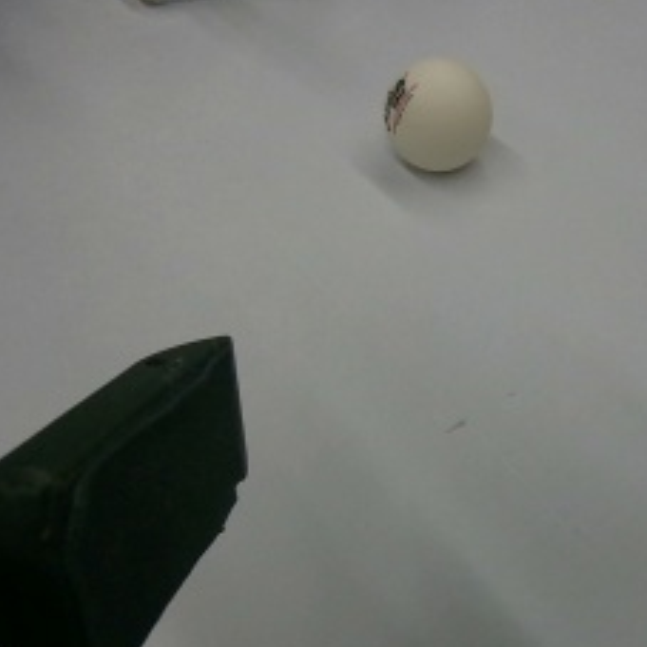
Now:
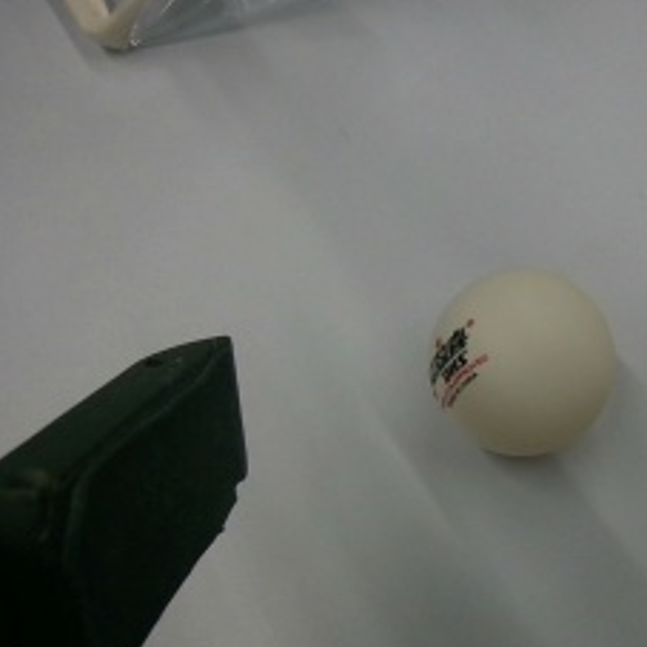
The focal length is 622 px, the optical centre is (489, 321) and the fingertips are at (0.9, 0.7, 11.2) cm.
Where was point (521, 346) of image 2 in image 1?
[439, 91]
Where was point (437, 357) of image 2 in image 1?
[389, 98]
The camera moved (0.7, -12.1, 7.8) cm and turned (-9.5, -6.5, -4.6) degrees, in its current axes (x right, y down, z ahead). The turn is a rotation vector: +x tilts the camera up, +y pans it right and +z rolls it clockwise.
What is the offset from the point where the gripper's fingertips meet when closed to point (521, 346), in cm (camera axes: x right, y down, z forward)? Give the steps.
In image 1: (439, 91)
Lens distortion: small
Without the rotation = (439, 91) rotated by (9.5, 6.5, 4.6) degrees = (533, -35)
Disparity in y = -35 − 346 = -381 px
Pixels from centre = -35 − 321 = -356 px
Depth = (focal length × move down − pixels from centre × move ahead) / disparity = (622 × (-12.1) − (-356) × 7.8) / (-381) = (-7526.2 − (-2776.8)) / (-381) = -4749.4 / (-381) = 12.5 cm
Right of the camera = (x − centre x) × depth / focal length = (521 − 489) × 12.5 / 622 = 0.6 cm
Down from the camera = (y − centre y) × depth / focal length = (346 − 321) × 12.5 / 622 = 0.5 cm
From the fingertips = (right, down, depth) − fingertips = (0.6, 0.5, 12.5) − (0.9, 0.7, 11.2) = (-0.3, -0.2, 1.3) cm
If I closed now, would that point be between the fingertips? maybe
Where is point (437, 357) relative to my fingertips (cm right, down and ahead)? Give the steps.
In image 1: (389, 98)
Lens distortion: small
Without the rotation = (389, 98) rotated by (9.5, 6.5, 4.6) degrees = (479, -29)
Disparity in y = -29 − 357 = -386 px
Pixels from centre = -29 − 321 = -350 px
Depth = (focal length × move down − pixels from centre × move ahead) / disparity = (622 × (-12.1) − (-350) × 7.8) / (-386) = (-7526.2 − (-2730)) / (-386) = -4796.2 / (-386) = 12.4 cm
Right of the camera = (x − centre x) × depth / focal length = (437 − 489) × 12.4 / 622 = -1.0 cm
Down from the camera = (y − centre y) × depth / focal length = (357 − 321) × 12.4 / 622 = 0.7 cm
From the fingertips = (right, down, depth) − fingertips = (-1.0, 0.7, 12.4) − (0.9, 0.7, 11.2) = (-1.9, 0.0, 1.2) cm
If I closed now, would that point be between the fingertips? maybe
